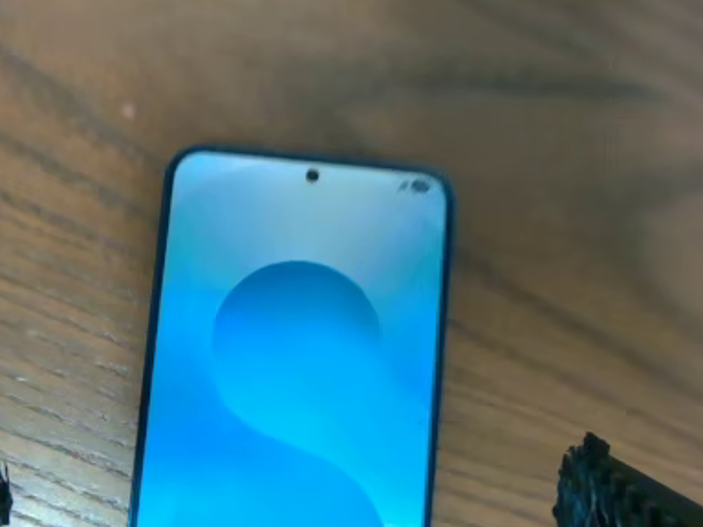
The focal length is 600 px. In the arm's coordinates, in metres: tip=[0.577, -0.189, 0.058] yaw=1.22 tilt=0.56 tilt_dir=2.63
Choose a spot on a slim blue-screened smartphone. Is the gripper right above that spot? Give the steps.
Slim blue-screened smartphone: pixel (288, 438)
Where the gripper would land: (253, 424)
Error right in the image: about 0.009 m
Error up in the image: about -0.003 m
Image right, in the arm's axes = (cos(yaw), sin(yaw)) = (cos(1.22), sin(1.22)) = (0.344, 0.939)
Image up, in the arm's axes = (-sin(yaw), cos(yaw)) = (-0.939, 0.344)
Move = error right * image right + error up * image up = 0.009 * (0.344, 0.939) + (-0.003) * (-0.939, 0.344) = (0.006, 0.007) m
New position = tip + move = (0.577, -0.189) + (0.006, 0.007) = (0.583, -0.182) m
Distance to move = sqrt(0.006^2 + 0.007^2) = 0.009 m
Lined up (within 0.02 m)? 0.009 < 0.02, so yes
